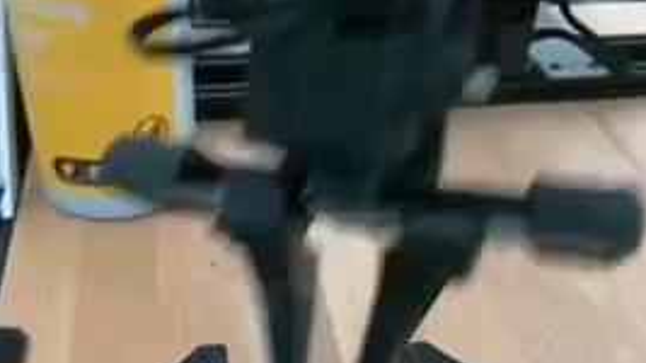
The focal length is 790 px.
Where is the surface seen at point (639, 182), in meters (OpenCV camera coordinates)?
(0.209, 0.002, 0.550)

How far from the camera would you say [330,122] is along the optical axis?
0.734 feet

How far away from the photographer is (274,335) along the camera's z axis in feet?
0.88

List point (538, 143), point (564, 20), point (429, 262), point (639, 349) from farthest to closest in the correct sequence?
1. point (564, 20)
2. point (538, 143)
3. point (639, 349)
4. point (429, 262)

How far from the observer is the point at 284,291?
0.27 meters

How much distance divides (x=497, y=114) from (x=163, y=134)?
0.27 metres

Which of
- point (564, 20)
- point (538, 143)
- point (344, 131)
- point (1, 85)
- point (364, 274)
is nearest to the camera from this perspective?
point (344, 131)

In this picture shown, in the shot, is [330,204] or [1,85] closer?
[330,204]

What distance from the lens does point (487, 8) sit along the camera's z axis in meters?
0.60

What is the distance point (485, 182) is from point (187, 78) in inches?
8.35

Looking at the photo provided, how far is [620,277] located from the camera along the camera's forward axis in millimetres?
467

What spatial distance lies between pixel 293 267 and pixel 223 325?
159 millimetres

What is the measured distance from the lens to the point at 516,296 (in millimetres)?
447

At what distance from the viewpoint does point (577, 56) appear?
0.66 metres

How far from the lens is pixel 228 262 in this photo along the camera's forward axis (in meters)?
0.46

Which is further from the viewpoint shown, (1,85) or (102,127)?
(1,85)

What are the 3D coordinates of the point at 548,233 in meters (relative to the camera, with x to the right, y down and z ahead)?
(0.066, 0.016, 0.243)

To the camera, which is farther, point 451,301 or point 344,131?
point 451,301

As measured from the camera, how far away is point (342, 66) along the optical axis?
218 millimetres

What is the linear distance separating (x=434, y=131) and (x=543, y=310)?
0.702 ft

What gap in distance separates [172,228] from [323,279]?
0.333 feet

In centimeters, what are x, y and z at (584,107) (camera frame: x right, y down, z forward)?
(19.8, -5.5, 63.4)

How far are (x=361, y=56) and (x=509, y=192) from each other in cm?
7.4
